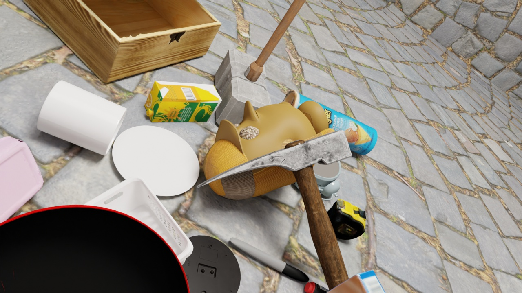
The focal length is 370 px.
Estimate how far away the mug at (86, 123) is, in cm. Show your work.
Edges: (43, 102), (117, 134)
Real span ≈ 11.4 cm
Span in the image = sqrt((117 - 43)^2 + (134 - 102)^2) = 81 px
Distance from the camera = focal length * real span / span in the image = 370 * 11.4 / 81 = 52.1 cm
